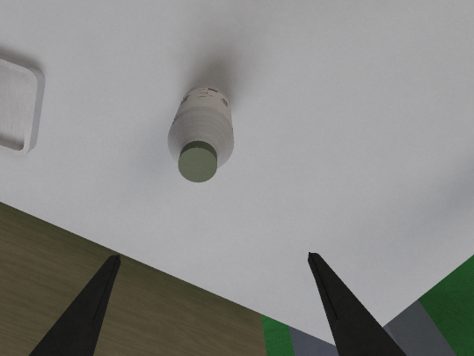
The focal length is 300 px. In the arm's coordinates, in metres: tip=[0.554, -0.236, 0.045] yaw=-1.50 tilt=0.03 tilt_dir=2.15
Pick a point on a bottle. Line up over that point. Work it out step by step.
Bottle: pixel (201, 133)
Going straight down, the gripper lands at: (216, 143)
Gap right in the image ~ -0.011 m
Gap up in the image ~ 0.008 m
Image right, in the arm's axes = (cos(yaw), sin(yaw)) = (cos(-1.50), sin(-1.50)) = (0.071, -0.997)
Image up, in the arm's axes = (-sin(yaw), cos(yaw)) = (0.997, 0.071)
Move = gap right * image right + gap up * image up = -0.011 * (0.071, -0.997) + 0.008 * (0.997, 0.071) = (0.007, 0.012) m
New position = tip + move = (0.554, -0.236) + (0.007, 0.012) = (0.561, -0.224) m
Length of the move = sqrt(0.007**2 + 0.012**2) = 0.014 m
Lined up before moving (within 0.02 m)? 0.014 < 0.02, so yes
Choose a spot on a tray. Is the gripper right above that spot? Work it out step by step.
Tray: pixel (5, 101)
Going straight down, the gripper lands at: (216, 143)
Gap right in the image ~ -0.250 m
Gap up in the image ~ 0.003 m
Image right, in the arm's axes = (cos(yaw), sin(yaw)) = (cos(-1.50), sin(-1.50)) = (0.071, -0.997)
Image up, in the arm's axes = (-sin(yaw), cos(yaw)) = (0.997, 0.071)
Move = gap right * image right + gap up * image up = -0.250 * (0.071, -0.997) + 0.003 * (0.997, 0.071) = (-0.015, 0.249) m
New position = tip + move = (0.554, -0.236) + (-0.015, 0.249) = (0.539, 0.013) m
Length of the move = sqrt((-0.015)**2 + 0.249**2) = 0.249 m
Lined up (within 0.02 m)? 0.249 >= 0.02, so no
